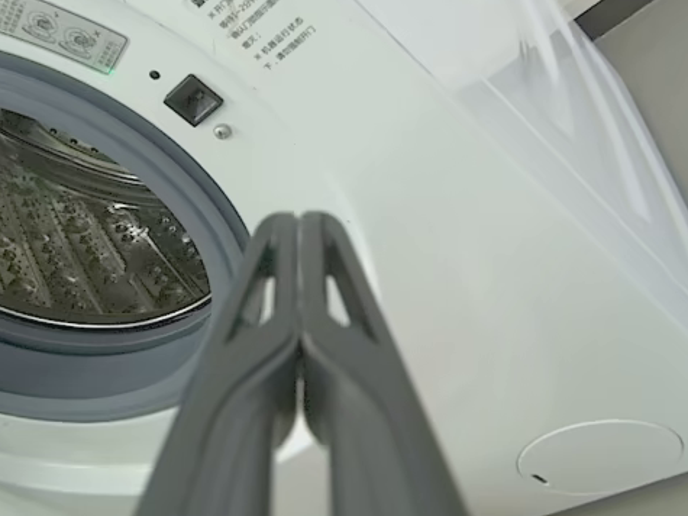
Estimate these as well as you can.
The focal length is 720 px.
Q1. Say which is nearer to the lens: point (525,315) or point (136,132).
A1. Point (136,132).

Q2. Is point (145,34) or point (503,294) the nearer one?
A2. Point (145,34).

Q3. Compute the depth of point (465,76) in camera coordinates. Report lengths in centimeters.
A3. 36.1 cm.

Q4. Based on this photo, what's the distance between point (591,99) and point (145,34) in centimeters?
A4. 44.1 cm.

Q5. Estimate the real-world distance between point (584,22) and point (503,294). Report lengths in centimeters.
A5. 65.4 cm.

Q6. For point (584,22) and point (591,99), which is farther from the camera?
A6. Point (584,22).

